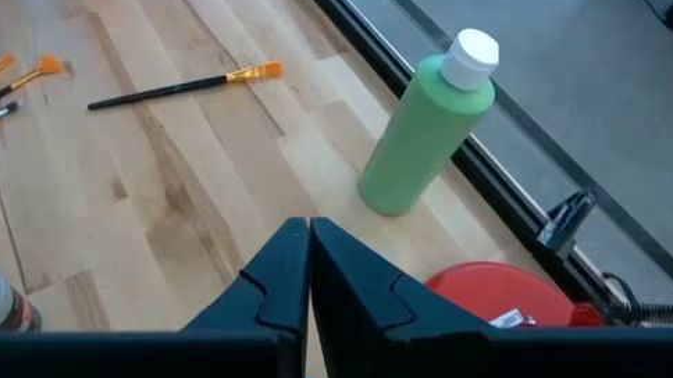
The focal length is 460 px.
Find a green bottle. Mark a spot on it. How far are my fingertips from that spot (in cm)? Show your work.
Where the fingertips would meet: at (318, 241), depth ~ 10.9 cm
Green bottle: at (451, 95), depth ~ 26.7 cm
Forward = object depth - fingertip depth = 26.7 - 10.9 = 15.8 cm
Right of the fingertips ~ 9.4 cm
Down from the fingertips ~ -5.9 cm
Straight-line distance = sqrt(forward**2 + right**2 + down**2) = sqrt(15.8**2 + 9.4**2 + (-5.9)**2) = 19.3 cm
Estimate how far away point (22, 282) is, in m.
0.311
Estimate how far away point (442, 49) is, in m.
1.803
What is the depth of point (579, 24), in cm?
201.2
